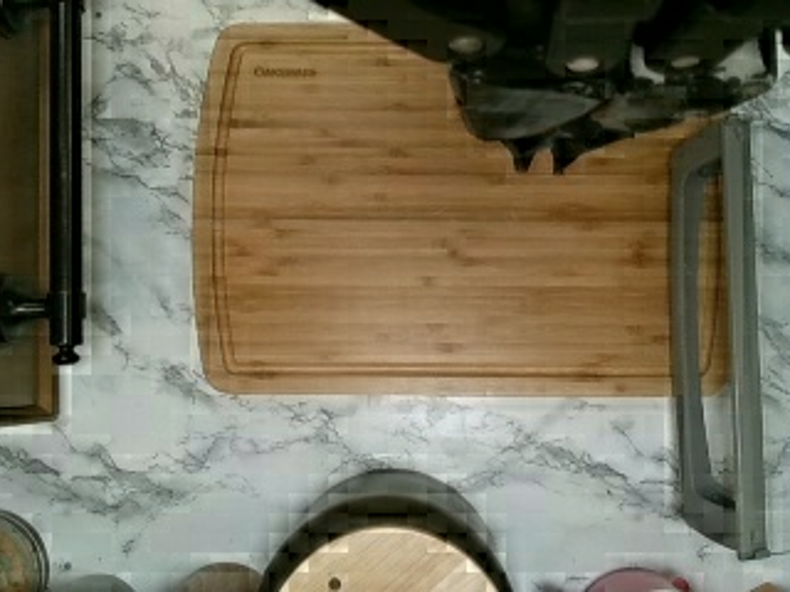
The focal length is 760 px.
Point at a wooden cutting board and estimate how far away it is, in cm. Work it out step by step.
Pixel: (430, 210)
Edges: (193, 207), (667, 211)
Size in the image = √((667 - 193)² + (211 - 207)²) = 474 px
True size ≈ 37.0 cm
Depth = focal length · true size / size in the image = 760 · 37.0 / 474 = 59.3 cm
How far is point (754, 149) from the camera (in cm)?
61.5
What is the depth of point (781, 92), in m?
0.62
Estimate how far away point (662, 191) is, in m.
0.59
